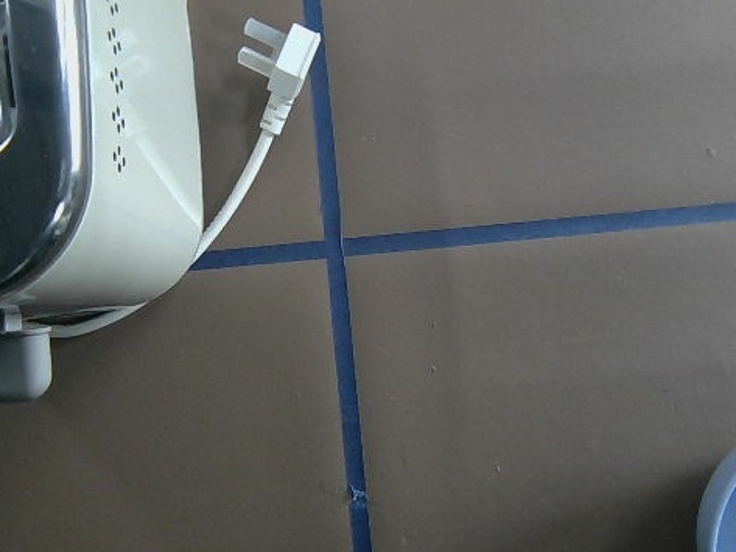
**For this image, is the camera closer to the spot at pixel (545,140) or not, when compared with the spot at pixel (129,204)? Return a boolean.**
false

